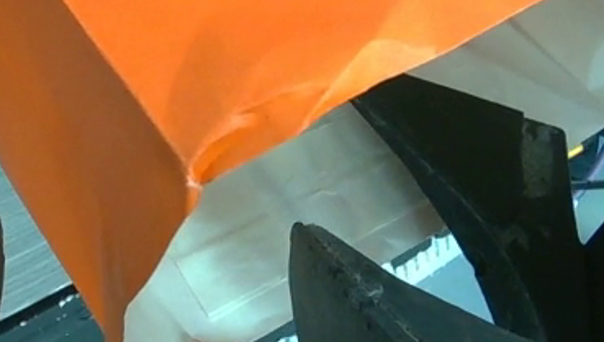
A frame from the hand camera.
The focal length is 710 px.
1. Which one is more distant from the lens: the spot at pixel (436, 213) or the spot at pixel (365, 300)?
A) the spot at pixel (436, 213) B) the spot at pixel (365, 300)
A
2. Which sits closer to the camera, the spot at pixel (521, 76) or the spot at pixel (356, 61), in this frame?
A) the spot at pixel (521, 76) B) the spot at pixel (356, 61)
B
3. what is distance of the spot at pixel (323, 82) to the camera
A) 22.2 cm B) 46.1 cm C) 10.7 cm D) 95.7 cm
C
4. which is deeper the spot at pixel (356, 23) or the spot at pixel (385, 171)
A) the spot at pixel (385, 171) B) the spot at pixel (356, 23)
A
